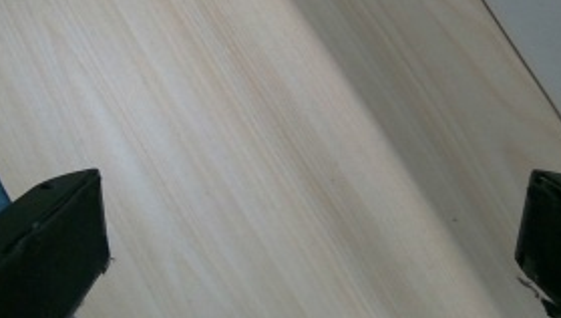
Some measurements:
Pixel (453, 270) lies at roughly twenty-two centimetres from the camera.
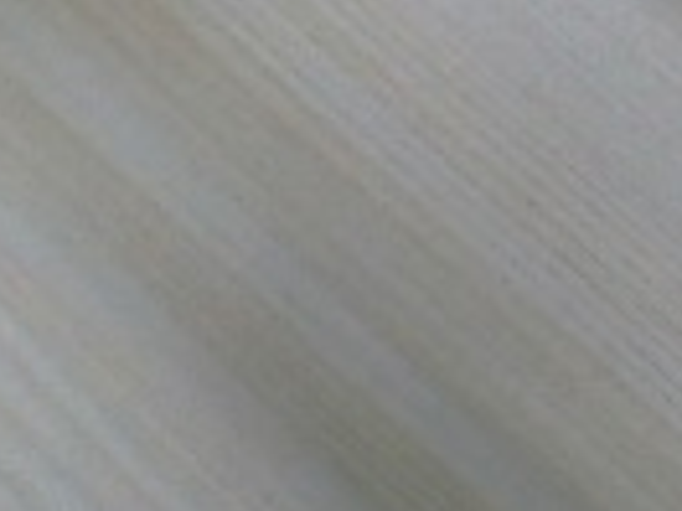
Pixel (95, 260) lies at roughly eighteen centimetres from the camera.
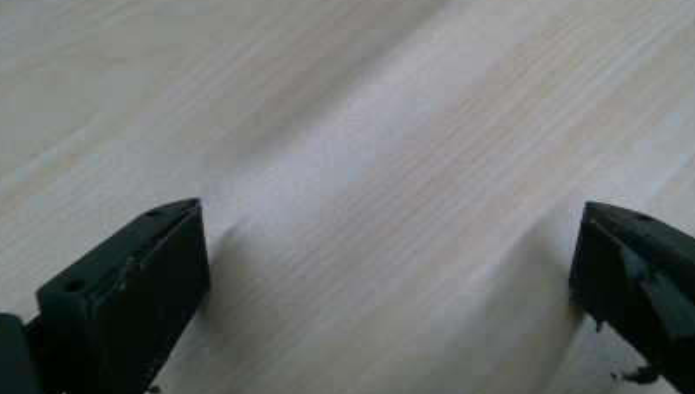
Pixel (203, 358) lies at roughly nine centimetres from the camera.
